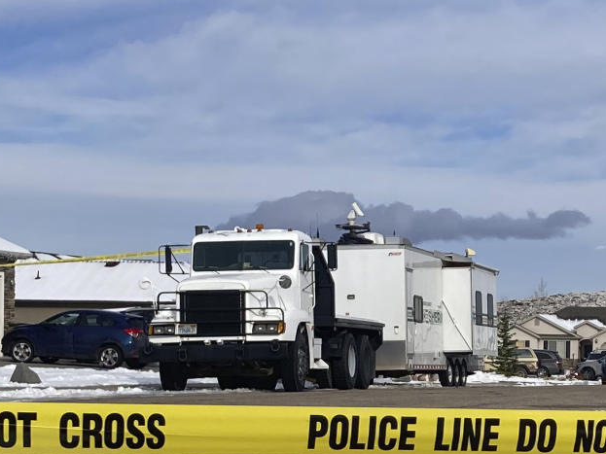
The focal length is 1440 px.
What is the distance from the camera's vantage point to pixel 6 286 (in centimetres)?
4482

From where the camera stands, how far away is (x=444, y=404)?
70.5ft

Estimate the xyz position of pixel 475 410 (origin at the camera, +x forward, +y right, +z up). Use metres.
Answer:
(6.10, 0.72, -0.77)

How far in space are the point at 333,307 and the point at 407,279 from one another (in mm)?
2983

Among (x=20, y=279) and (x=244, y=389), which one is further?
(x=20, y=279)

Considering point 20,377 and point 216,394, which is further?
point 20,377

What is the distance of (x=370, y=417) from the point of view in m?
5.87

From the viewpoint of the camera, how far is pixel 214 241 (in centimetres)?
2725

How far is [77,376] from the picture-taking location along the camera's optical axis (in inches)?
1347

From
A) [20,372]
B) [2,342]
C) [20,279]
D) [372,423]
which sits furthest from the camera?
[20,279]

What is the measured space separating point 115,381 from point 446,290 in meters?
8.58

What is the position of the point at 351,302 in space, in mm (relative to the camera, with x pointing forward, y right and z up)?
(30970, 1039, -1628)

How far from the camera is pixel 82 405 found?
19.2ft

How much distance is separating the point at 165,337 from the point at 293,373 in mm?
2491

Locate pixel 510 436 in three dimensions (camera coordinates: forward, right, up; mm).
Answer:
(5992, 854, -864)

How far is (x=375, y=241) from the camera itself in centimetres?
3125

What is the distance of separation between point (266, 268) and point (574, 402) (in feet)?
21.5

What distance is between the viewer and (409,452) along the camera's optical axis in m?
5.96

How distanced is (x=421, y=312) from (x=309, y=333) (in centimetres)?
547

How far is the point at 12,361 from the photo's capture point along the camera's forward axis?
4089cm

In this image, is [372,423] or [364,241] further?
[364,241]

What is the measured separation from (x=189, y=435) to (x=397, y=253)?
25.4 m

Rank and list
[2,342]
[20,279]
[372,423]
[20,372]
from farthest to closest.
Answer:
1. [20,279]
2. [2,342]
3. [20,372]
4. [372,423]
